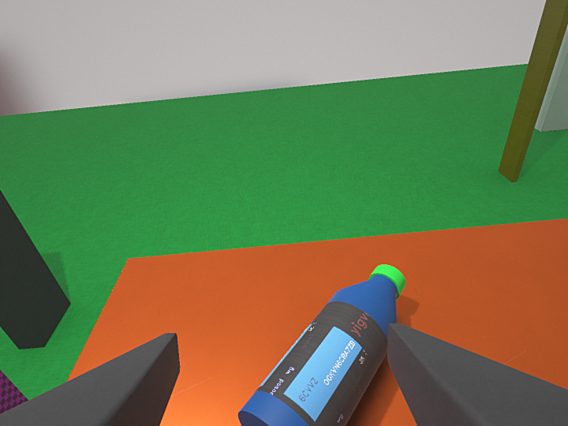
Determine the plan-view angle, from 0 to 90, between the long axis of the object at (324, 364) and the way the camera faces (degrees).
41
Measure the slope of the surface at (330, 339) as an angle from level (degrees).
0
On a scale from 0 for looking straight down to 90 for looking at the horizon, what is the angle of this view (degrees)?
56
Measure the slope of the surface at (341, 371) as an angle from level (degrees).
36
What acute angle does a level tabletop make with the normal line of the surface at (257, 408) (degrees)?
65
